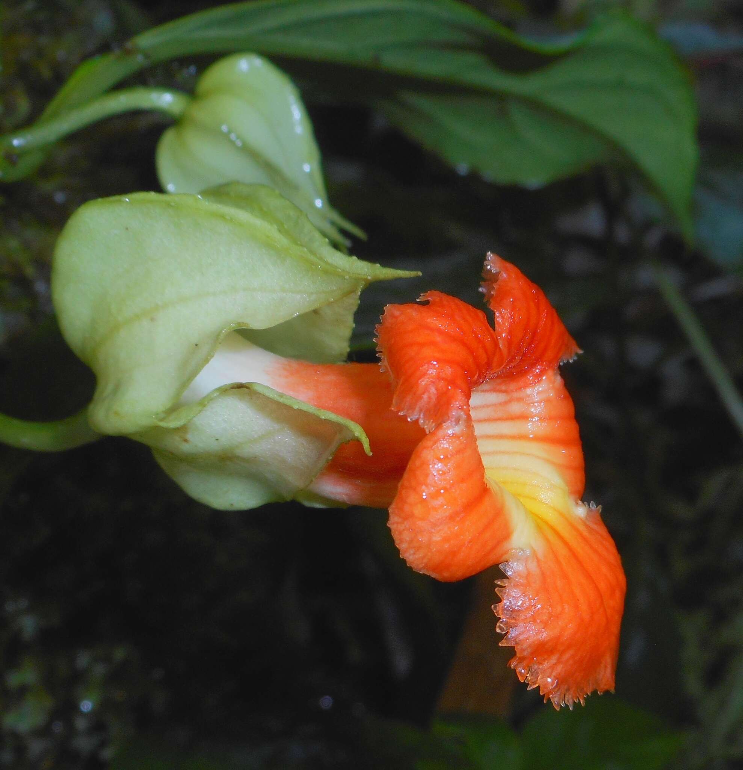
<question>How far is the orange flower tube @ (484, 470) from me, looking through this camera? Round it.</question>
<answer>About 10 cm</answer>
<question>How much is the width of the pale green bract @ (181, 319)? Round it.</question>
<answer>About 3 cm</answer>
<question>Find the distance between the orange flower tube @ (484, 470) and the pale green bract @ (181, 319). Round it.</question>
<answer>About 3 cm</answer>
